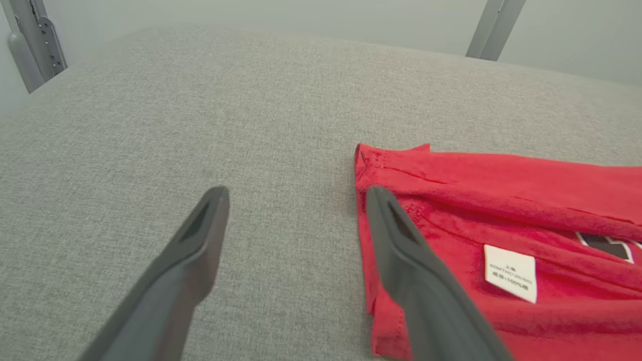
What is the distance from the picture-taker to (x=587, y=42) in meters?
0.767

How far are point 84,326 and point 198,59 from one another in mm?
287

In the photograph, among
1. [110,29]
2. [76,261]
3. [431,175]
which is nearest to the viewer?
[76,261]

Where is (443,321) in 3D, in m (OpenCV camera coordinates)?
(0.023, 0.027, 0.067)

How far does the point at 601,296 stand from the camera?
0.198 metres

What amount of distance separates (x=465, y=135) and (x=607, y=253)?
0.127 m

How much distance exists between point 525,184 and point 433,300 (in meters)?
0.197

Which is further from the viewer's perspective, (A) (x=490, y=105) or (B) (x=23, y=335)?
(A) (x=490, y=105)

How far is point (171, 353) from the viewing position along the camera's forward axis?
0.066 m

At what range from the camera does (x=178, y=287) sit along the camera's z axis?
6.9cm

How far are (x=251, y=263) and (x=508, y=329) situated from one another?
5.20 inches

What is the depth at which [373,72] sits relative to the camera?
0.374 m

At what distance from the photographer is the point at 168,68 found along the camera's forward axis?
1.106ft

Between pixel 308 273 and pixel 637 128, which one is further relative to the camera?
pixel 637 128

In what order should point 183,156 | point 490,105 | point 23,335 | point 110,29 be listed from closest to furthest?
point 23,335
point 183,156
point 490,105
point 110,29

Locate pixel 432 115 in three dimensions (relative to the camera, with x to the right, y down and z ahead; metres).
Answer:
(0.098, -0.058, 0.318)

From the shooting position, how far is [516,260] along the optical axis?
198 mm

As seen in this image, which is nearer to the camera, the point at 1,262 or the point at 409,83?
the point at 1,262

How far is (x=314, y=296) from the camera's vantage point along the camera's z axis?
0.184 meters

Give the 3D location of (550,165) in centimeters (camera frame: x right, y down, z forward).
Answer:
(15.5, -1.0, 24.8)

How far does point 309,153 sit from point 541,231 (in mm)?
156

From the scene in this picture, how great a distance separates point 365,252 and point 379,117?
14.4 cm

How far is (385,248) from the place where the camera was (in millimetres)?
87
